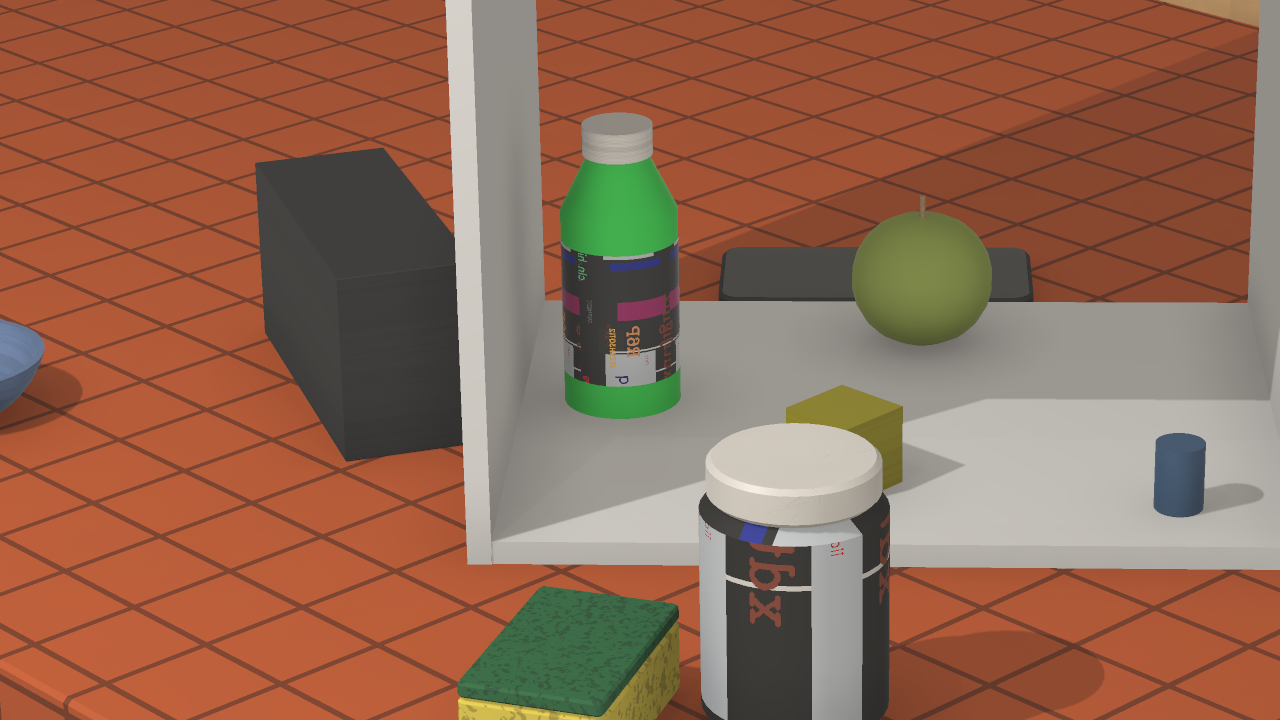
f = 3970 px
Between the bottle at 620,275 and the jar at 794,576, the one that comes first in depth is the jar.
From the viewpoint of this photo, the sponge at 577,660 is 1.43 m away.
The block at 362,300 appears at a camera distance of 1.66 m.
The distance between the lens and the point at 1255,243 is 1.77 m.
